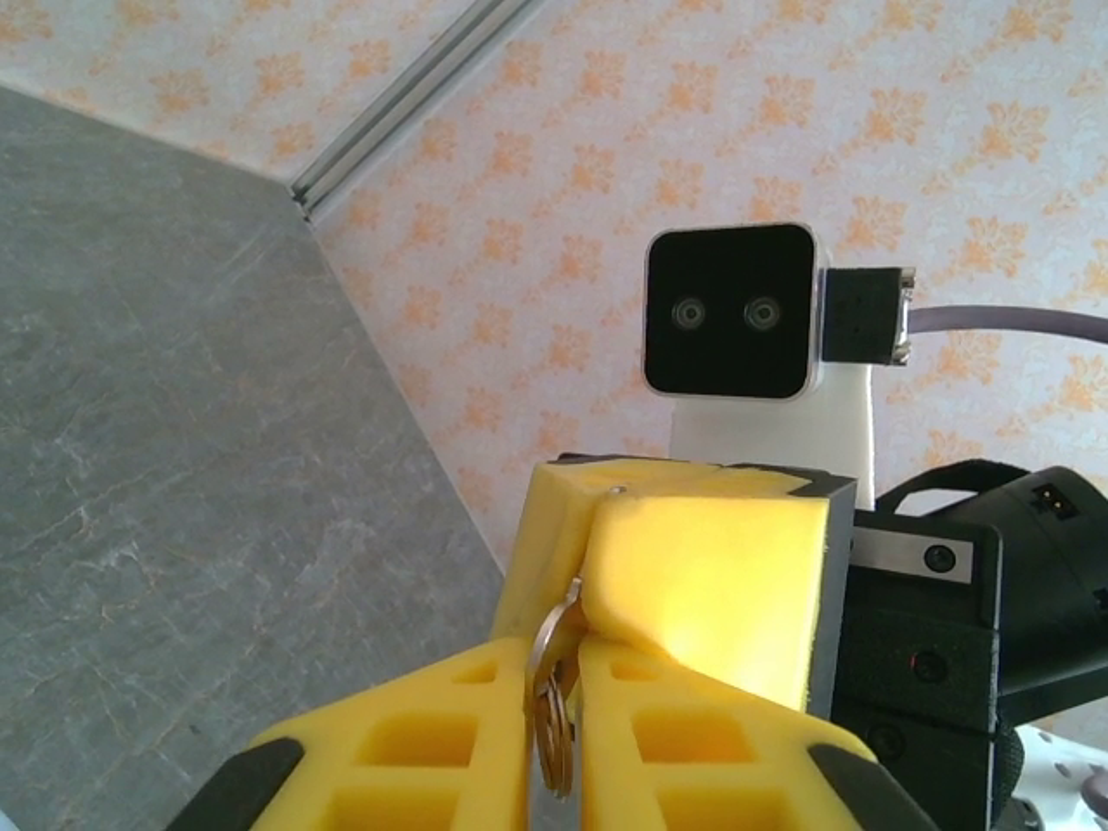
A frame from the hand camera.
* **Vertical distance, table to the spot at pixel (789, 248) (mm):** 363
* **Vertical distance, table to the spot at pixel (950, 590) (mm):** 351
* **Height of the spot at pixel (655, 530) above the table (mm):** 327
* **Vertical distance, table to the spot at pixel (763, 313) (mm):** 350
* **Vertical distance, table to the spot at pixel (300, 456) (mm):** 0
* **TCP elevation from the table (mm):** 304
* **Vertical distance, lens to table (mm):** 353
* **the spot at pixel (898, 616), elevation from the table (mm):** 340
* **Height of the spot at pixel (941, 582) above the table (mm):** 350
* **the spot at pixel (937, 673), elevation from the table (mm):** 341
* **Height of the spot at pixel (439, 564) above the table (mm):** 0
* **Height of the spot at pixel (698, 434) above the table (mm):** 321
